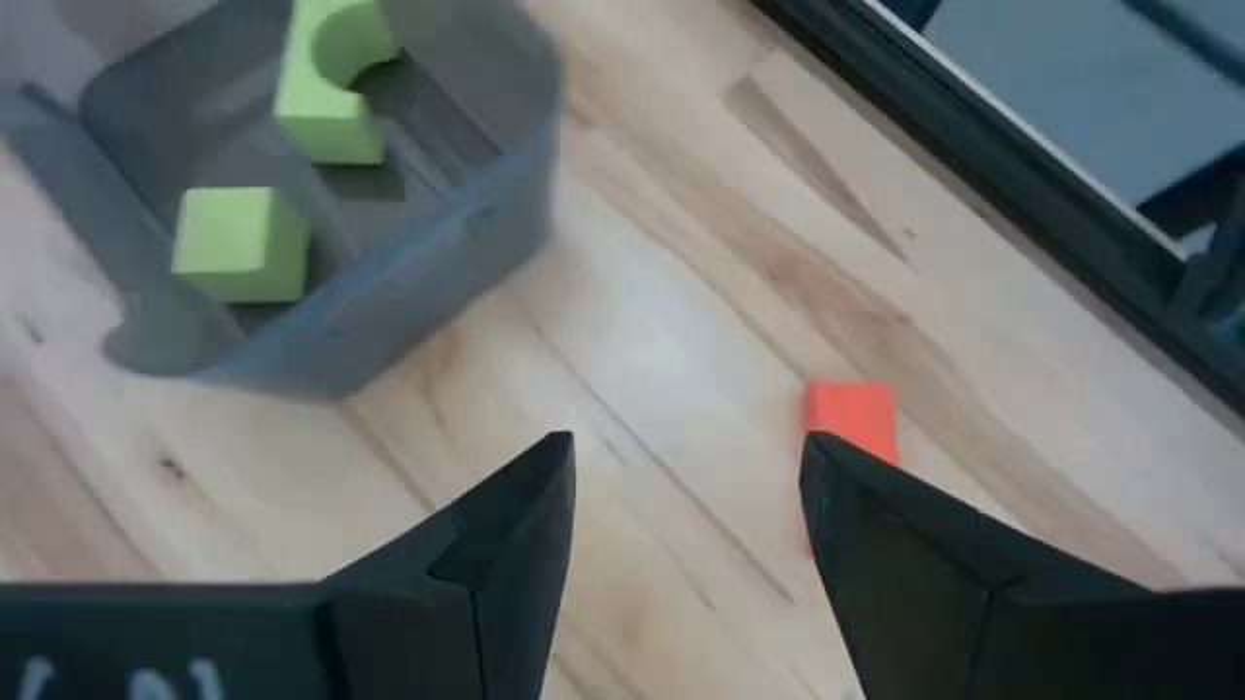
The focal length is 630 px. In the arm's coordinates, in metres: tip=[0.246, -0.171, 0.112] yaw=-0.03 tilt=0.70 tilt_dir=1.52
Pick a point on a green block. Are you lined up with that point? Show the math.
Green block: at (244, 232)
Going straight down, the gripper lands at: (654, 516)
Error right in the image ≈ -0.139 m
Error up in the image ≈ 0.087 m
Image right, in the arm's axes = (cos(yaw), sin(yaw)) = (cos(-0.03), sin(-0.03)) = (1.000, -0.030)
Image up, in the arm's axes = (-sin(yaw), cos(yaw)) = (0.030, 1.000)
Move = error right × image right + error up × image up = -0.139 × (1.000, -0.030) + 0.087 × (0.030, 1.000) = (-0.136, 0.091) m
New position = tip + move = (0.246, -0.171) + (-0.136, 0.091) = (0.110, -0.080) m
Distance to move = √((-0.136)² + 0.091²) = 0.164 m
Lined up (within 0.02 m)? 0.164 ≥ 0.02, so no
